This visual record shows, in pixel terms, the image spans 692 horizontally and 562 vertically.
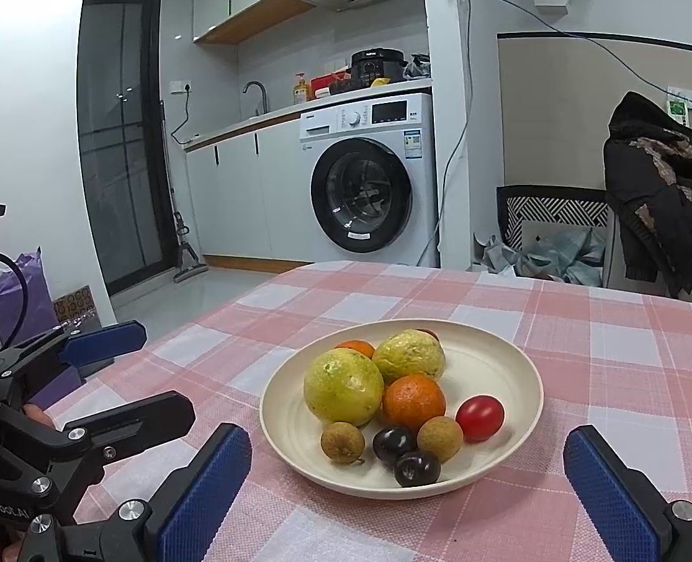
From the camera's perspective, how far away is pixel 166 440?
0.126 metres

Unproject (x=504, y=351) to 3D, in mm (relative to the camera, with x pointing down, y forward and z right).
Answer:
(54, 276, 124)

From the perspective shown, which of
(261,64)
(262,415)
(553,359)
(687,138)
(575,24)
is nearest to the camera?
(262,415)

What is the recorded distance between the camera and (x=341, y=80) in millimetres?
1689

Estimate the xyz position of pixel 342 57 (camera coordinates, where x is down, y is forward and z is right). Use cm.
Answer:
(-142.0, 213.0, -7.3)

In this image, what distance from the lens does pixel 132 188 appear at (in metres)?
2.226

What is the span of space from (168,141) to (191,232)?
2.288ft

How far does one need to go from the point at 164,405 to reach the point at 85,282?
1.693m

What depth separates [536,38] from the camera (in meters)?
1.417

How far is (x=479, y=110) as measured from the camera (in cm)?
136.9

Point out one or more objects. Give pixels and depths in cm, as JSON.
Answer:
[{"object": "cream plate", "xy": [507, 366], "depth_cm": 26.8}, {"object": "pink checked tablecloth", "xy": [626, 342], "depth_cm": 29.1}]

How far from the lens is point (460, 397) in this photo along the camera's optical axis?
0.258 m

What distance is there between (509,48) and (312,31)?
1.332 metres

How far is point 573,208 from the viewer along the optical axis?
1569 mm

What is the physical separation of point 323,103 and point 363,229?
0.622 m

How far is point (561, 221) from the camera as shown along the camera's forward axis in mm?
1617

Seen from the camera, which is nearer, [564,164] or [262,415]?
[262,415]

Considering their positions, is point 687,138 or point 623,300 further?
point 687,138
